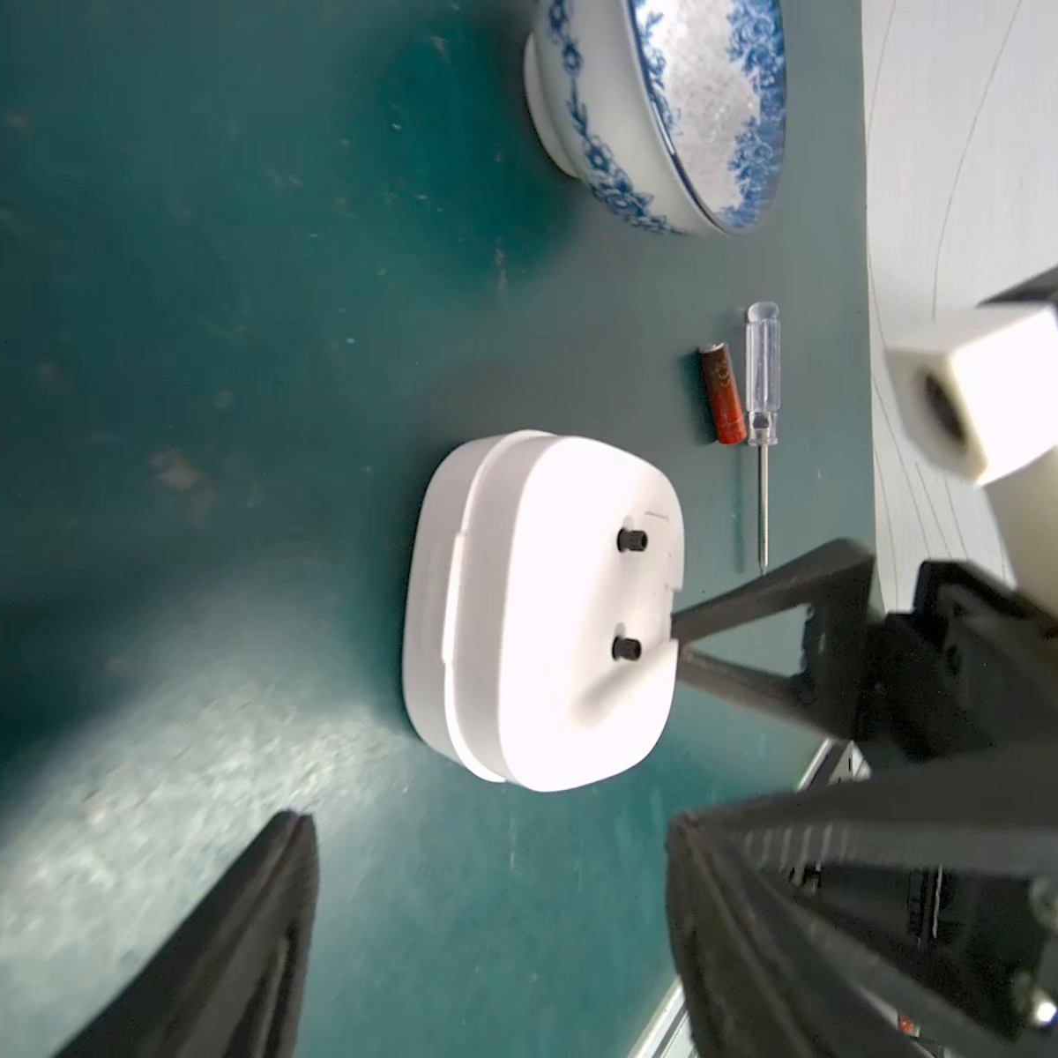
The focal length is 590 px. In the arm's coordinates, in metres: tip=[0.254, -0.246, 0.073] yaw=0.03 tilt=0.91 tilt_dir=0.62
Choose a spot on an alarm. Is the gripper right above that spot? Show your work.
Alarm: pixel (533, 605)
Where the gripper would land: (294, 743)
Gap right in the picture ≈ 0.044 m
Gap up in the picture ≈ 0.029 m
Picture right, in the arm's axes = (cos(yaw), sin(yaw)) = (cos(0.03), sin(0.03)) = (1.000, 0.030)
Picture up, in the arm's axes = (-sin(yaw), cos(yaw)) = (-0.030, 1.000)
Move = gap right · picture right + gap up · picture up = 0.044 · (1.000, 0.030) + 0.029 · (-0.030, 1.000) = (0.043, 0.030) m
Goal = tip + move = (0.254, -0.246) + (0.043, 0.030) = (0.297, -0.216) m
Length of the move = √(0.043² + 0.030²) = 0.052 m
Lined up (within 0.02 m)? 0.052 ≥ 0.02, so no
